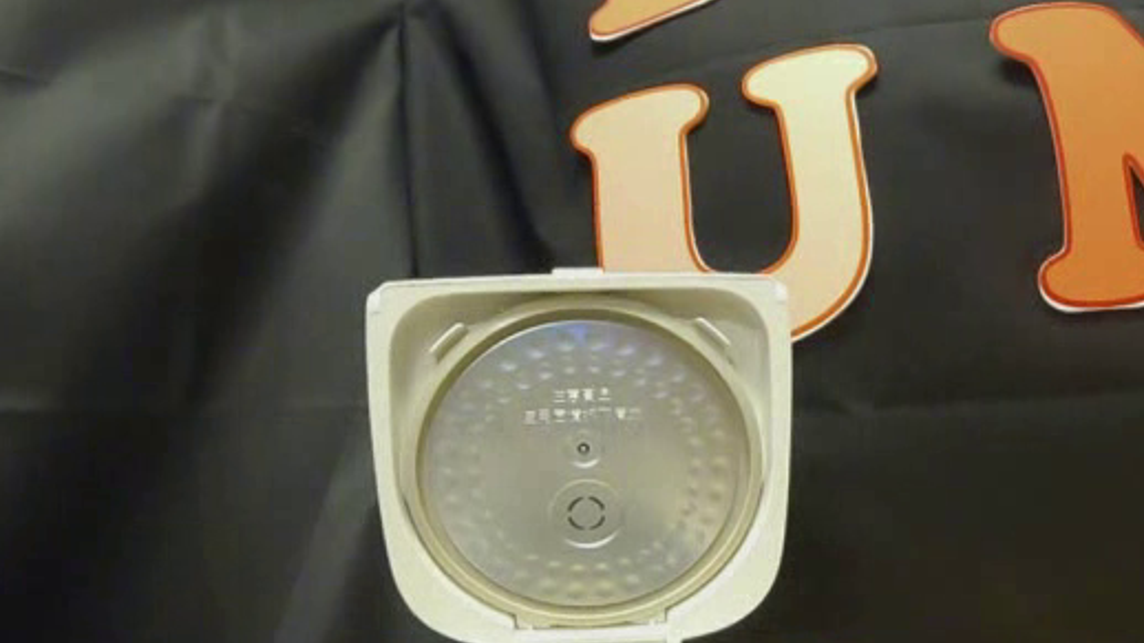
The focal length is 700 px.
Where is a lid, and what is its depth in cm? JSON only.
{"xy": [584, 389], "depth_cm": 39.7}
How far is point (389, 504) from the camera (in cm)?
37.9
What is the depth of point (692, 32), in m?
0.68
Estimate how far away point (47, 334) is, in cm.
49.0
